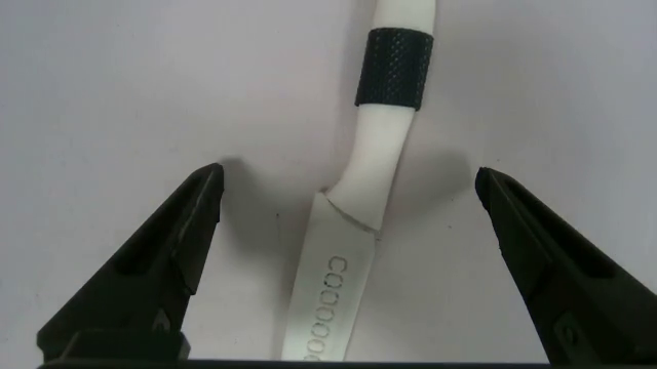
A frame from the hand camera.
For my depth test, please say which of point x=113, y=327 and point x=147, y=244 is the farther object. Answer: Point x=147, y=244
For my depth test, please say which of point x=395, y=340 and point x=609, y=347 is the farther object. Answer: Point x=395, y=340
What's the distance to point x=570, y=281 from the camera position (centimeters)? Answer: Roughly 7.6 cm
What's the camera's distance to point x=153, y=240 (centimeters)? Answer: Roughly 8.4 cm
Give the 3D distance separating point x=570, y=281 and point x=609, y=347. I need it in centimeters. Answer: Roughly 1.5 cm
